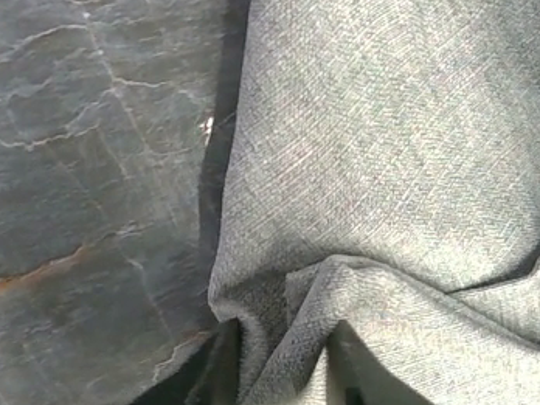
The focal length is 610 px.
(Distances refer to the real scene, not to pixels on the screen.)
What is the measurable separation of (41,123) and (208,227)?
1.70 inches

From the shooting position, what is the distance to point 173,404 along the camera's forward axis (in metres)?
0.09

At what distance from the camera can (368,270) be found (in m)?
0.15

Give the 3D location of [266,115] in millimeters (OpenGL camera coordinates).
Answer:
(-1, 19, -141)

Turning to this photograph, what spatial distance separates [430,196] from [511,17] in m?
0.05

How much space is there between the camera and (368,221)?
6.19 inches

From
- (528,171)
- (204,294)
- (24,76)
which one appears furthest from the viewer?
(528,171)

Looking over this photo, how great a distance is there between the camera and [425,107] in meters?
0.16

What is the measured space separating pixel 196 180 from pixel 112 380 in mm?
52

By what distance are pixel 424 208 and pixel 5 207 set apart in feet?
0.34

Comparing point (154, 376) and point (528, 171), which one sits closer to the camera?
point (154, 376)

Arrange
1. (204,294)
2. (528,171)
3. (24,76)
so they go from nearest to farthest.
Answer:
(24,76), (204,294), (528,171)

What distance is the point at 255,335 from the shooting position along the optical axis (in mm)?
148

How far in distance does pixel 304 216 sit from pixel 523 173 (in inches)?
2.74

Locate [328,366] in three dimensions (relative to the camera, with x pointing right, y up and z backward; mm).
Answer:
(14, -39, -139)

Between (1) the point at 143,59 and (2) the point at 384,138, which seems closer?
(1) the point at 143,59

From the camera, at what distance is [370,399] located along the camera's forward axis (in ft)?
0.30

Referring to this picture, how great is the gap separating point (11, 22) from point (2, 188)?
0.03m

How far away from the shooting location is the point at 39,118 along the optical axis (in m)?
0.13

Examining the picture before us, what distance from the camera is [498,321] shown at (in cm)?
17.6

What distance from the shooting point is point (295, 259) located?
0.496 feet

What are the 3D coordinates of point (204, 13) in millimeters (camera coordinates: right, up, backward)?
(-14, 41, -138)
